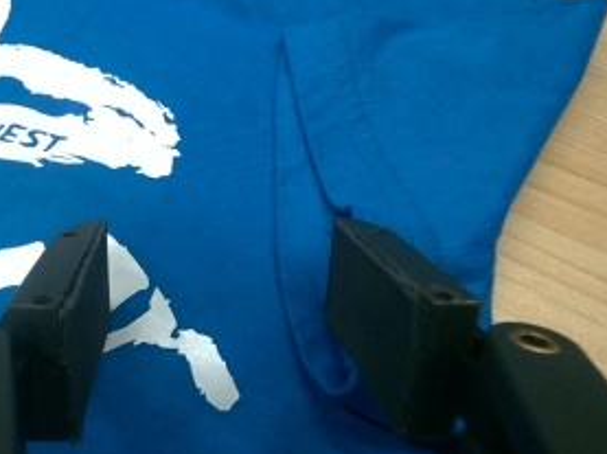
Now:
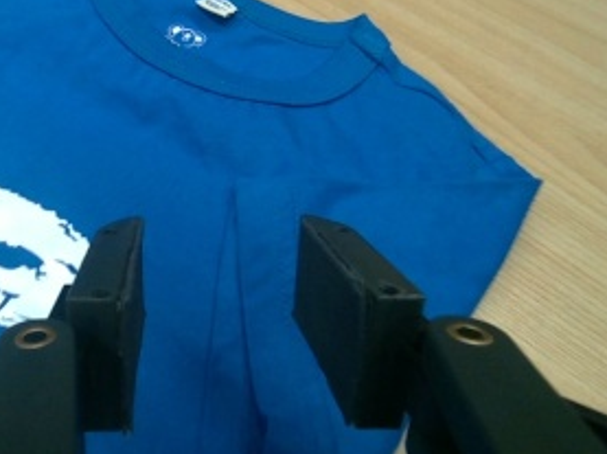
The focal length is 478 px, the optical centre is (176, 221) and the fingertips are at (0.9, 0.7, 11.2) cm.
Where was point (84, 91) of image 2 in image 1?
out of view
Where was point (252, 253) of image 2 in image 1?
[308, 86]
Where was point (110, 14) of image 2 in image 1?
out of view
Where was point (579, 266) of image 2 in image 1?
out of view
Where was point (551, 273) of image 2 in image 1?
out of view
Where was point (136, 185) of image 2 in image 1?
[180, 43]
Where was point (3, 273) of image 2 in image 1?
[49, 119]
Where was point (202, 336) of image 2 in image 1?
[265, 161]
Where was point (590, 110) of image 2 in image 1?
out of view
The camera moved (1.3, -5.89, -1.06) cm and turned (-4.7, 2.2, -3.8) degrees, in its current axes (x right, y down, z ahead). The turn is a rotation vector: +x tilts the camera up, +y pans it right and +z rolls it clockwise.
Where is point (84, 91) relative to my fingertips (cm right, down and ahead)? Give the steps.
Match in image 1: out of view, so can't triangulate
Depth ≈ 17.7 cm
Right of the camera = (x - centre x) × depth / focal length = (84 - 176) × 17.7 / 478 = -3.4 cm
Down from the camera = (y - centre y) × depth / focal length = (91 - 221) × 17.7 / 478 = -4.8 cm
Offset = (right, down, depth) - fingertips = (-3.4, -4.8, 17.7) - (0.9, 0.7, 11.2) = (-4.3, -5.5, 6.5) cm
Between the fingers? no
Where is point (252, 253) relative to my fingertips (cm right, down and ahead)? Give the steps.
Match in image 1: (308, 86)
Lens distortion: small
With the camera's turn undone = (308, 86) rotated by (4.7, -2.2, 3.8) degrees = (302, 53)
Parallax in y = 53 - 253 = -200 px
Pixels from centre = 53 - 221 = -168 px
Depth = (focal length × move down - pixels from centre × move ahead) / parallax = (478 × (-5.89) - (-168) × (-1.06)) / (-200) = (-2815.42 - 178.08) / (-200) = -2993.5 / (-200) = 15.0 cm
Right of the camera = (x - centre x) × depth / focal length = (252 - 176) × 15.0 / 478 = 2.4 cm
Down from the camera = (y - centre y) × depth / focal length = (253 - 221) × 15.0 / 478 = 1.0 cm
Offset = (right, down, depth) - fingertips = (2.4, 1.0, 15.0) - (0.9, 0.7, 11.2) = (1.5, 0.3, 3.8) cm
Between the fingers? no
